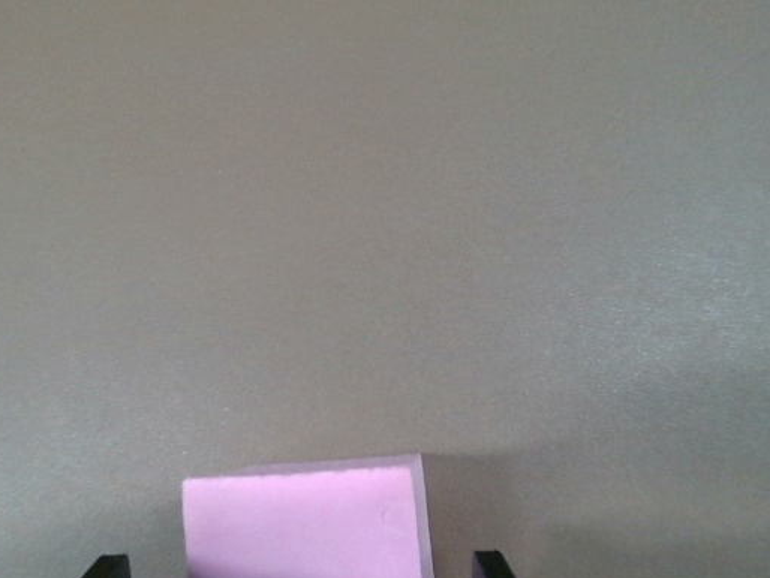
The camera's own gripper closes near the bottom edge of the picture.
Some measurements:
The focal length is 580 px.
For the TCP to aim directly at the pink block, the required in-plane correction is 0.3 centimetres to the right and 1.4 centimetres up.
